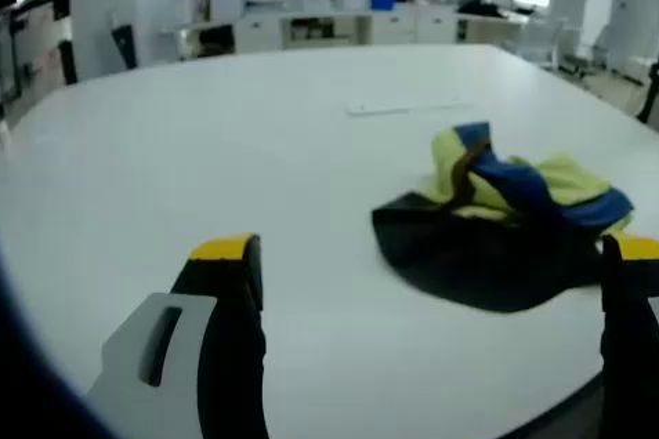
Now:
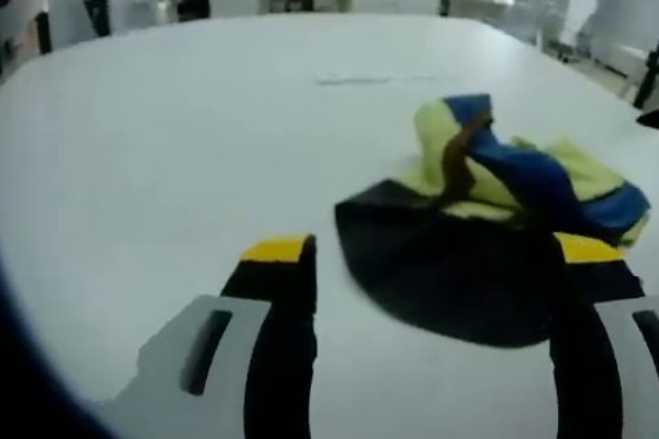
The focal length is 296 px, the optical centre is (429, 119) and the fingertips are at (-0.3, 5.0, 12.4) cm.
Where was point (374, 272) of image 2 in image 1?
[403, 258]
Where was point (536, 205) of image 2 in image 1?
[525, 208]
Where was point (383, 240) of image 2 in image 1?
[408, 235]
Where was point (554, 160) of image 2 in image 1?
[538, 174]
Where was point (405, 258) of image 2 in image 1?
[424, 247]
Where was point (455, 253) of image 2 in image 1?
[461, 242]
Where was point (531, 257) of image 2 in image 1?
[524, 246]
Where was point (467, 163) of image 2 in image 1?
[470, 176]
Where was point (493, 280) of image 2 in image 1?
[490, 262]
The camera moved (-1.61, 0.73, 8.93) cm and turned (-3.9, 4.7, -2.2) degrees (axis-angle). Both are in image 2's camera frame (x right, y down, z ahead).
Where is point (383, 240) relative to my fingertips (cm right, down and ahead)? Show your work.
Match in image 1: (408, 235)
Lens distortion: small
Without the rotation = (408, 235) rotated by (3.9, -4.7, 2.2) degrees = (380, 212)
Parallax in y = 212 - 240 = -28 px
Pixels from centre = 212 - 119 = 93 px
Depth = (focal length × move down - pixels from centre × move ahead) / parallax = (296 × 0.73 - 93 × 8.93) / (-28) = (216.08 - 830.49) / (-28) = -614.41 / (-28) = 21.9 cm
Right of the camera ≈ -3.7 cm
Down from the camera ≈ 9.7 cm
Offset = (right, down, depth) - fingertips = (-3.7, 9.7, 21.9) - (-0.3, 5.0, 12.4) = (-3.4, 4.7, 9.5) cm
If I closed now, would that point be between the fingertips? no
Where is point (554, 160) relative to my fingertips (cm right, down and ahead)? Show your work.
Match in image 1: (538, 174)
Lens distortion: small
Without the rotation = (538, 174) rotated by (3.9, -4.7, 2.2) degrees = (508, 156)
Parallax in x = 508 - 554 = -46 px
Pixels from centre = 508 - 429 = 79 px
Depth = (focal length × move right - pixels from centre × move ahead) / parallax = (296 × (-1.61) - 79 × 8.93) / (-46) = (-476.56 - 705.47) / (-46) = -1182.03 / (-46) = 25.7 cm
Right of the camera ≈ 11.7 cm
Down from the camera ≈ 3.9 cm
Offset = (right, down, depth) - fingertips = (11.7, 3.9, 25.7) - (-0.3, 5.0, 12.4) = (12.0, -1.1, 13.3) cm
If I closed now, would that point be between the fingertips? no
